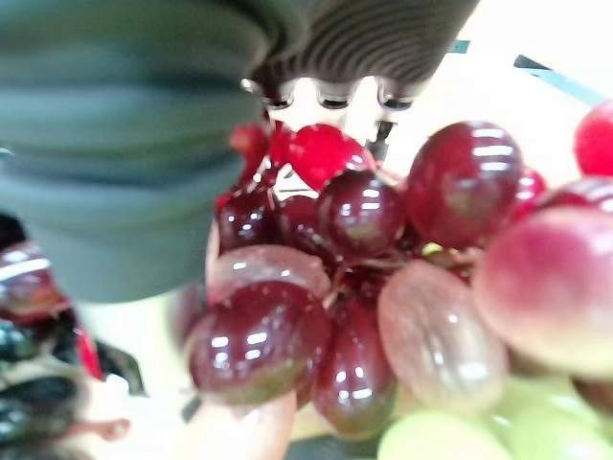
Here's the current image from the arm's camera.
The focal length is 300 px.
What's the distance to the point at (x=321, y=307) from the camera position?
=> 6.6 centimeters
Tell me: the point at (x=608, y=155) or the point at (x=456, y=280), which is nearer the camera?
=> the point at (x=456, y=280)
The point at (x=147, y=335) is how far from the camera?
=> 5.4 centimeters
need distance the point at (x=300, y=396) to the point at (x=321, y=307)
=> 2.0 centimeters
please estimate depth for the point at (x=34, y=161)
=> 3.7 centimeters
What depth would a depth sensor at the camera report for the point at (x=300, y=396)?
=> 6.6 centimeters
